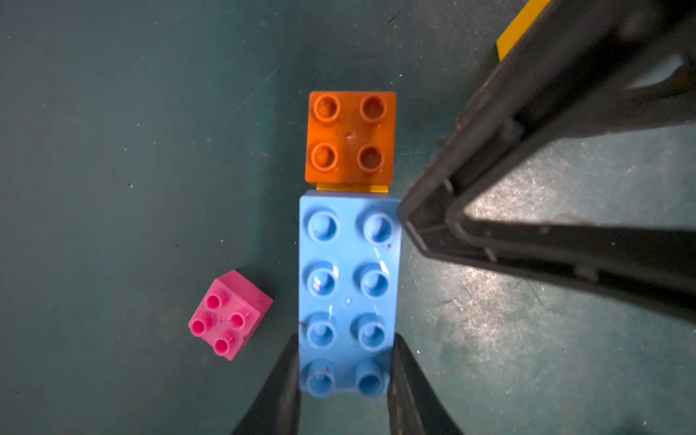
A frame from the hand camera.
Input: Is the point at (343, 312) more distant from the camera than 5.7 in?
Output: no
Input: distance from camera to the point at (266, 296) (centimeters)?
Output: I'd estimate 14.5 cm.
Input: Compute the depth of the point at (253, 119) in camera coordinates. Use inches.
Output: Approximately 5.7 in.
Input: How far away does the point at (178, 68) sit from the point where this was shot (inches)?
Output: It's roughly 5.8 in from the lens.
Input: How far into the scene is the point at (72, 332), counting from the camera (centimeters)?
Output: About 16.1 cm.
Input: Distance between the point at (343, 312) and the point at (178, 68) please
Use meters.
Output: Estimated: 0.166 m.
